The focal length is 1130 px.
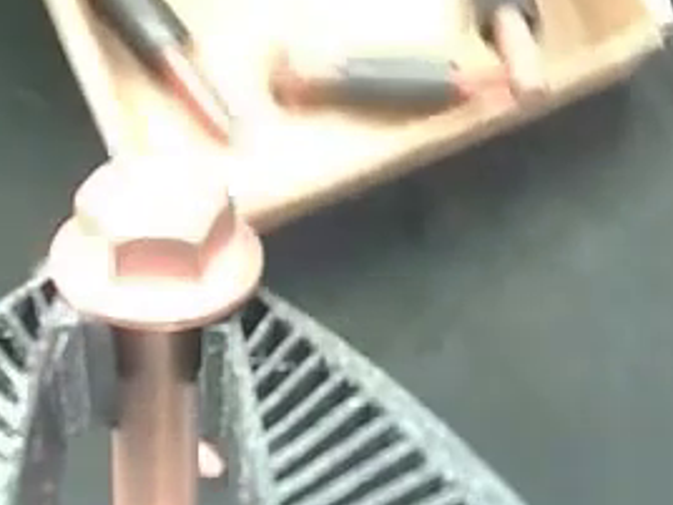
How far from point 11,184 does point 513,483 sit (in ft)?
0.563

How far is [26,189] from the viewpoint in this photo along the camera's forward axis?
1.125ft

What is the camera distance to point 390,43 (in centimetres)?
34.9

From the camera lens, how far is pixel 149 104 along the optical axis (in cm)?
34.8

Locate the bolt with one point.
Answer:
[149,488]

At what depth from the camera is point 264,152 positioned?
34.1 cm

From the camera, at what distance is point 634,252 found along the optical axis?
0.334 m

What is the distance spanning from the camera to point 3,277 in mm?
336

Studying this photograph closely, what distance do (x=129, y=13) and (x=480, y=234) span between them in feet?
0.422

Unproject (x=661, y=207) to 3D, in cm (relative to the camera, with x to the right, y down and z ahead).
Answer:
(9.4, -1.3, 33.7)

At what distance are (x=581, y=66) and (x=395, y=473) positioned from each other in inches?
9.73

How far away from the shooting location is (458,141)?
13.12 inches

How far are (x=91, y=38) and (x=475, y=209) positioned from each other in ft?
0.408

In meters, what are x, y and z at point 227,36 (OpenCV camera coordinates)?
(-0.034, -0.068, 0.351)

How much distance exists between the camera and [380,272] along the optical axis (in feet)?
1.095
